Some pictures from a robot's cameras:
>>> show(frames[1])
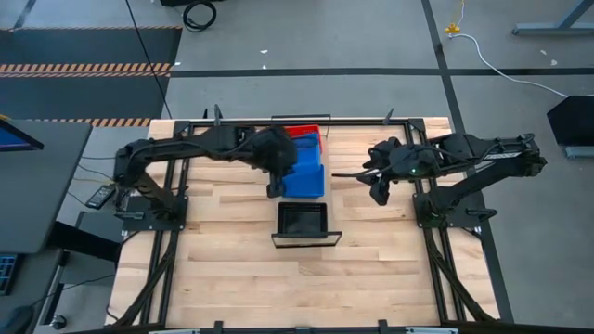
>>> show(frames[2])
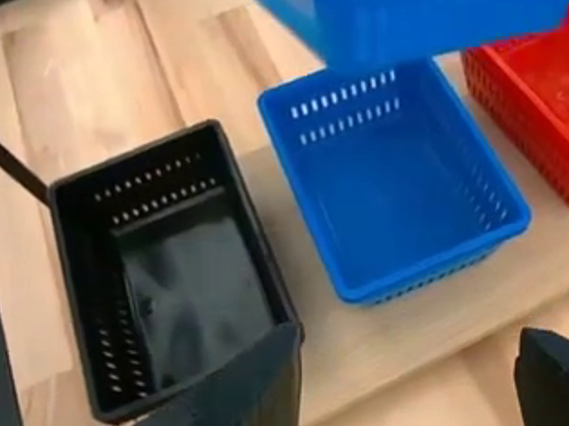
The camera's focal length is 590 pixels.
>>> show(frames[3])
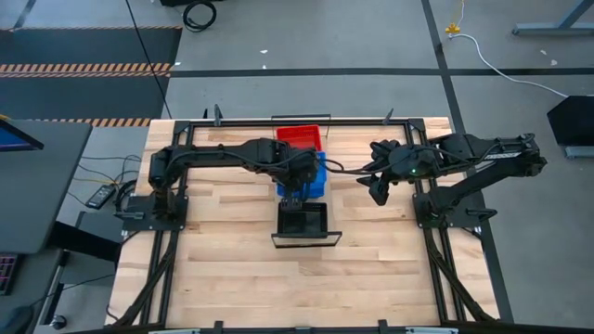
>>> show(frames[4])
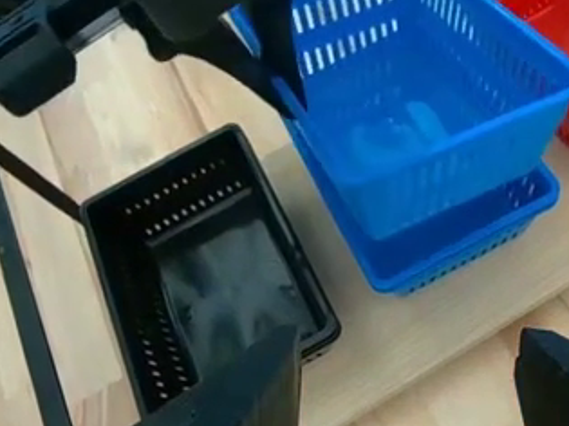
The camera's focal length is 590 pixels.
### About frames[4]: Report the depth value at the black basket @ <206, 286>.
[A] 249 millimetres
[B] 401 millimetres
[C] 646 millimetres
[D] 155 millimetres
B

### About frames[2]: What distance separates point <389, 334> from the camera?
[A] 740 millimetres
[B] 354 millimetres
B

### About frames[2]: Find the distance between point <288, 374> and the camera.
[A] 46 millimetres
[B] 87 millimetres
B

